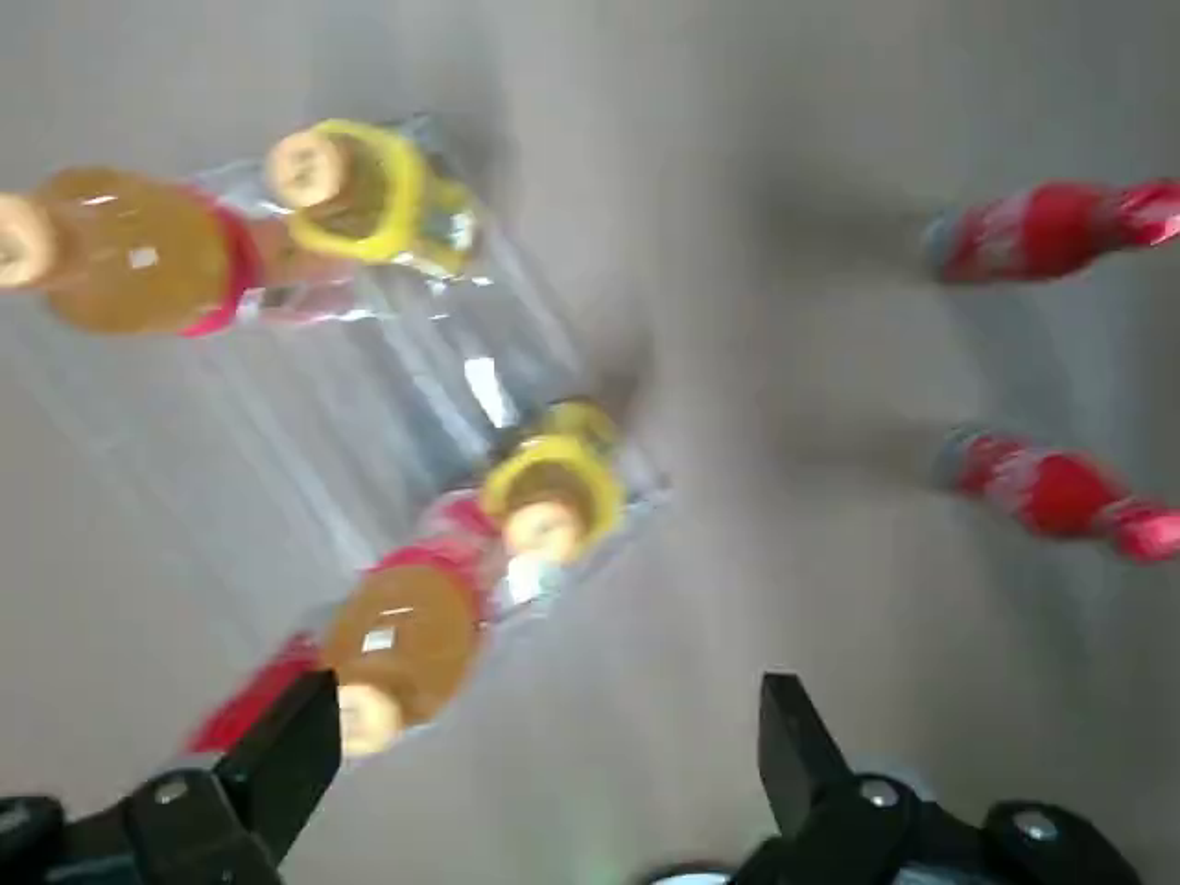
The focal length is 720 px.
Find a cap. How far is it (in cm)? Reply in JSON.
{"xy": [19, 259], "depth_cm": 22.5}
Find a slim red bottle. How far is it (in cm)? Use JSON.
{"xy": [1051, 489], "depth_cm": 40.1}
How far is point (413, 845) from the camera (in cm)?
60.5
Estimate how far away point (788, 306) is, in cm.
50.3
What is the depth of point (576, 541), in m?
0.32
